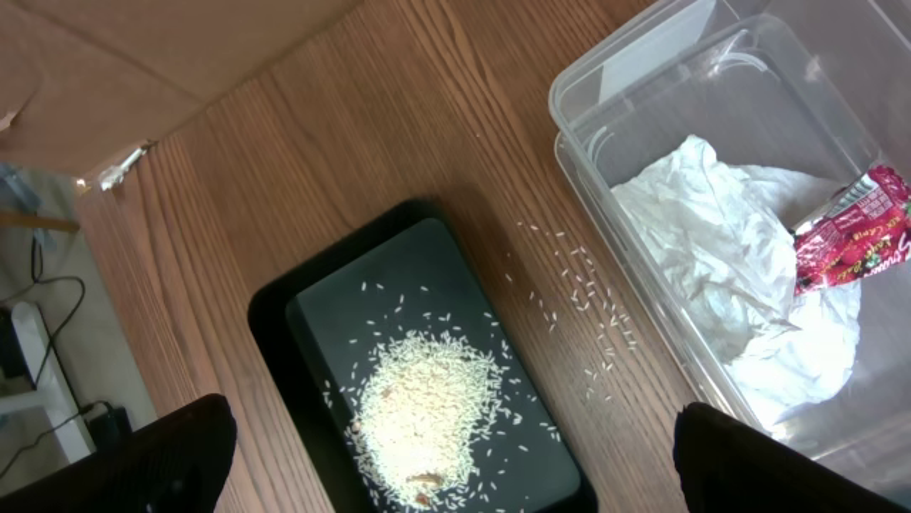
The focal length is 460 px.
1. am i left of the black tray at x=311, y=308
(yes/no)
no
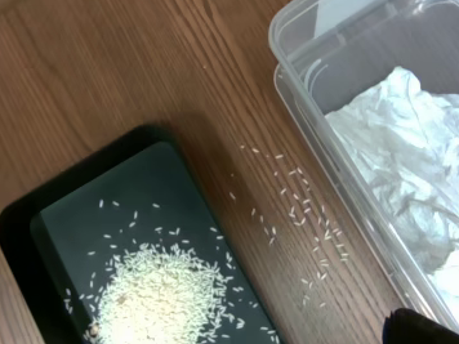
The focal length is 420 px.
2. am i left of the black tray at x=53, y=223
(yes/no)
no
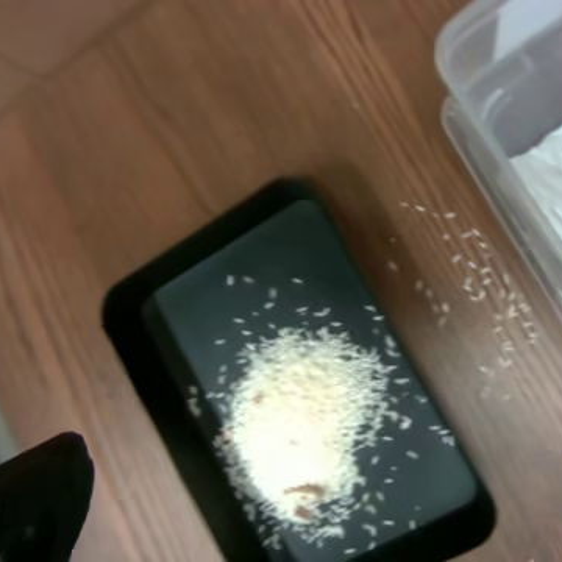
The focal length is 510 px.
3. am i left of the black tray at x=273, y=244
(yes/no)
no
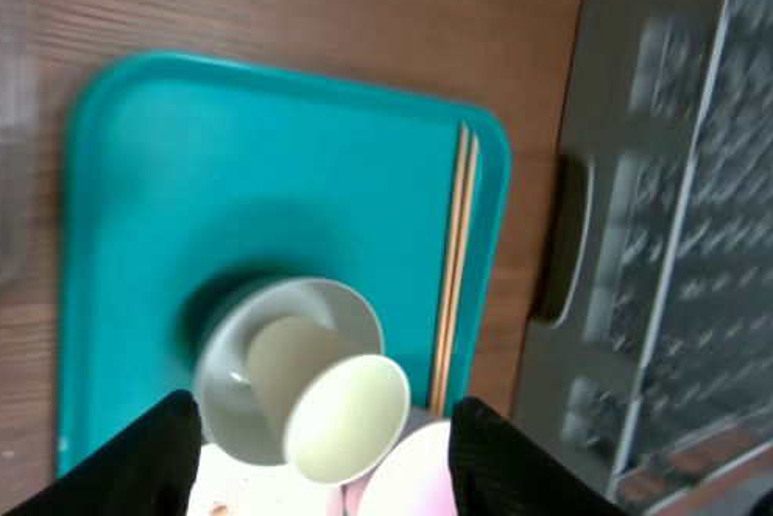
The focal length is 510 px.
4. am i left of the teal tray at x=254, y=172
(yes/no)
no
